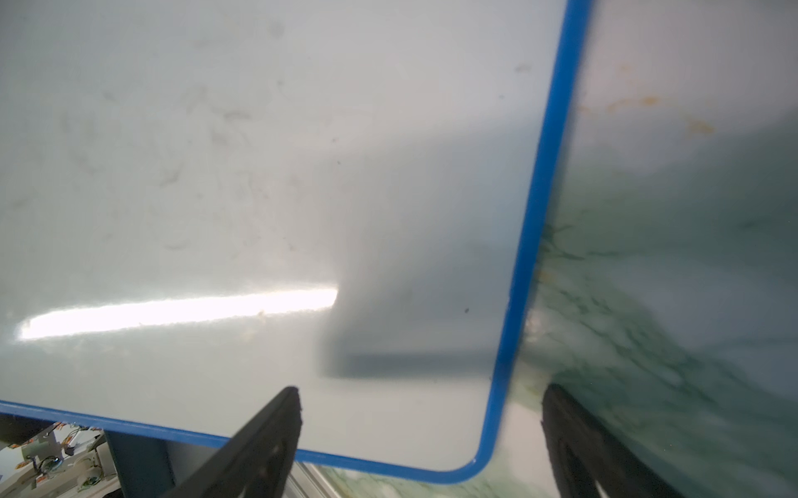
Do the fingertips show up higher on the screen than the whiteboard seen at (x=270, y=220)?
No.
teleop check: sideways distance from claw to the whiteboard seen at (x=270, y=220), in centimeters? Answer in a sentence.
The lateral offset of the whiteboard seen at (x=270, y=220) from the gripper fingertips is 5.3 centimeters to the left.
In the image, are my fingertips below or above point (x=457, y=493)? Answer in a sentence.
In the image, the fingertips are above point (x=457, y=493).
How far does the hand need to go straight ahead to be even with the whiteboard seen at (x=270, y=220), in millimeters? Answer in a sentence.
The fingertips would draw even with the whiteboard seen at (x=270, y=220) after a forward move of 34 millimeters.
